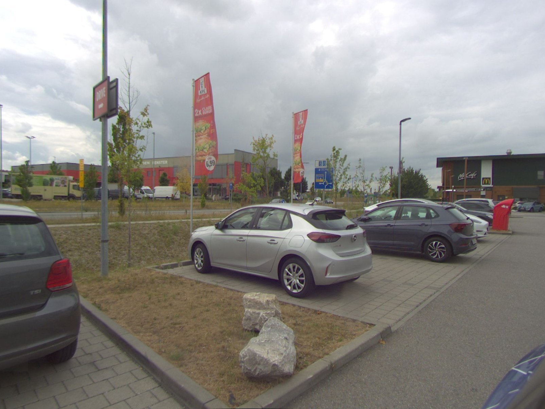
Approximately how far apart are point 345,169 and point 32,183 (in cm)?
3985

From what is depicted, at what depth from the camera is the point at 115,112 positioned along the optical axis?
6244 mm

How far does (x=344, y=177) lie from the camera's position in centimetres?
2246

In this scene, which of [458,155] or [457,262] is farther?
[458,155]

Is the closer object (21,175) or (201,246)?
(201,246)

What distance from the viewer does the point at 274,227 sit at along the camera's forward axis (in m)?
5.86

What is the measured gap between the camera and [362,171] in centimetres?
2831

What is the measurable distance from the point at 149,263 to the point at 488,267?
11.2 meters

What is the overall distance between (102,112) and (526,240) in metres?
14.7

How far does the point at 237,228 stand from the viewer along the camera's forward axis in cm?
636

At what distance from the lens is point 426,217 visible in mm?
8903

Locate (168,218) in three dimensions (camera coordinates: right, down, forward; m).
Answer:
(-6.51, 0.86, 20.84)

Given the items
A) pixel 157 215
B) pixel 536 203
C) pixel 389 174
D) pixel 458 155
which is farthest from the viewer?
pixel 458 155

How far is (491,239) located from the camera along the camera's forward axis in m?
13.2

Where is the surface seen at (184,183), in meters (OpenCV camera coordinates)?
(-13.21, -3.01, 49.66)

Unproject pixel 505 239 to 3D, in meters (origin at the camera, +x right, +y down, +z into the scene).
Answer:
(8.71, 1.27, 13.30)

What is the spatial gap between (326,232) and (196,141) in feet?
34.5

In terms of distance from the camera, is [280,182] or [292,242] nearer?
[292,242]

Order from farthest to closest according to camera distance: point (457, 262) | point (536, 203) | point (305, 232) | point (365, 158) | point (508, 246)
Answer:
point (536, 203) → point (365, 158) → point (508, 246) → point (457, 262) → point (305, 232)

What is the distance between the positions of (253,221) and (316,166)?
3666 cm

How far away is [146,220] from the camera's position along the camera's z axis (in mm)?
18697

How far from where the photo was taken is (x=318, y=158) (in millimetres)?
41866

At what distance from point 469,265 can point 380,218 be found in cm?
239
